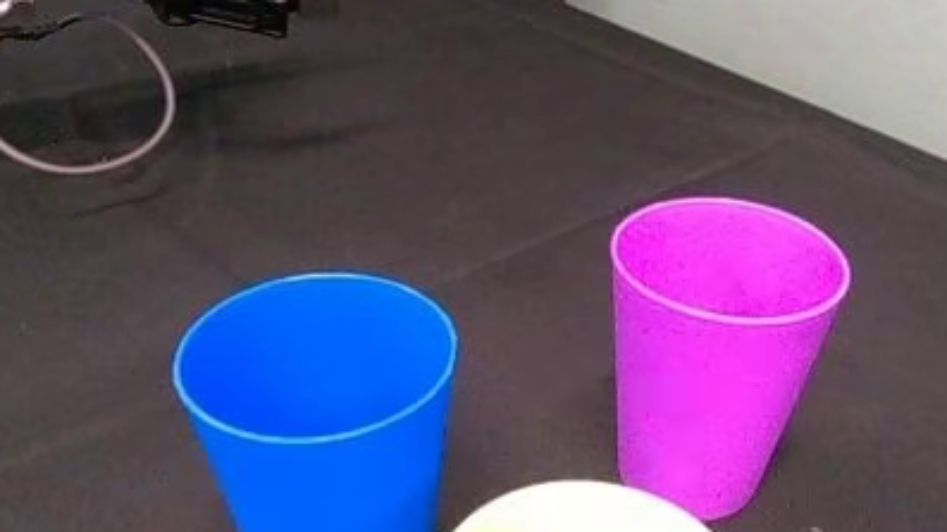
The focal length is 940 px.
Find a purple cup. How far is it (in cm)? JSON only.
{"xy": [728, 285], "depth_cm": 29.1}
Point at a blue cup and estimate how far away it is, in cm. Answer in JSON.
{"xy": [313, 380], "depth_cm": 25.2}
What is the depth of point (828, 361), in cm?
35.3
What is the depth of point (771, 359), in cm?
23.9
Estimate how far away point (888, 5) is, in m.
0.759
